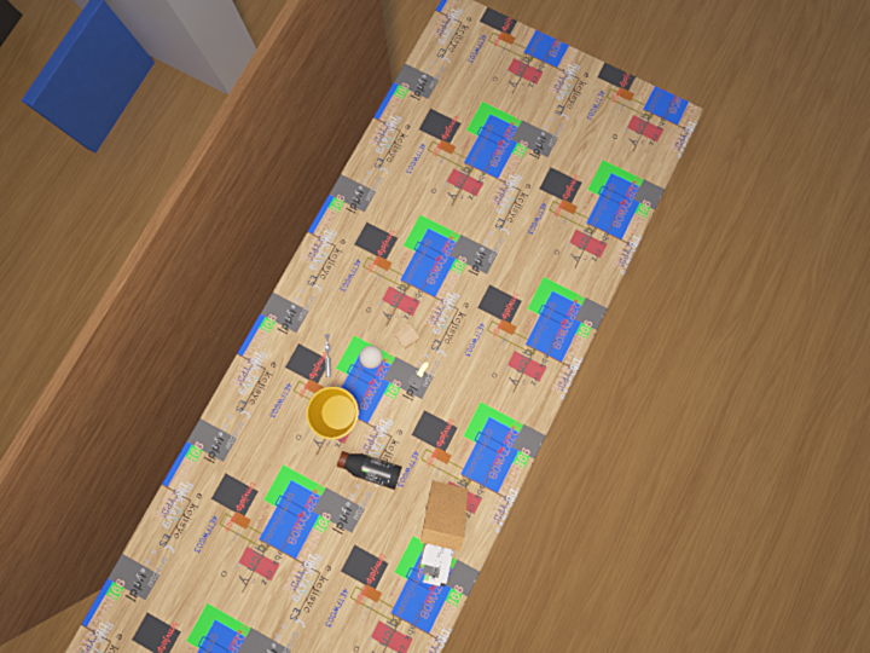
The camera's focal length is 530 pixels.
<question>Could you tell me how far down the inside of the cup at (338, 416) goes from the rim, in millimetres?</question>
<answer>63</answer>
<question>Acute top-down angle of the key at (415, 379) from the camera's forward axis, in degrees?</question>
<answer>32</answer>
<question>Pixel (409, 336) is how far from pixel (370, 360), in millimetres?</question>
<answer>86</answer>
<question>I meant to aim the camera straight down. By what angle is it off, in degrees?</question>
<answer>8</answer>
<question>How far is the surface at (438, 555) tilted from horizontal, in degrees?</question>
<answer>0</answer>
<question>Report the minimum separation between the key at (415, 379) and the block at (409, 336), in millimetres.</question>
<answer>42</answer>
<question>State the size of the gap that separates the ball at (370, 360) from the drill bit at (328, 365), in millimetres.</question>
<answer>58</answer>
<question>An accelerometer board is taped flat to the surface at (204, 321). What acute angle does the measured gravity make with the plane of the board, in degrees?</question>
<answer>0</answer>
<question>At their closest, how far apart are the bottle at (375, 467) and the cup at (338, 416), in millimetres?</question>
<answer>30</answer>
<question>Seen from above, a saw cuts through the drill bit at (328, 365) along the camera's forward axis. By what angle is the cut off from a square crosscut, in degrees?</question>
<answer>87</answer>
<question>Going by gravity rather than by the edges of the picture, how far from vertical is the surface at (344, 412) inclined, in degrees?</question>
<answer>90</answer>
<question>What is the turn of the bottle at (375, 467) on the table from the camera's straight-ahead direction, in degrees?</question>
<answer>73</answer>
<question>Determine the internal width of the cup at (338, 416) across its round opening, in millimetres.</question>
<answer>84</answer>
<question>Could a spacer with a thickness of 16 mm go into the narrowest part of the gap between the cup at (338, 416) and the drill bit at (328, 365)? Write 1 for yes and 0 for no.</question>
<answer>1</answer>
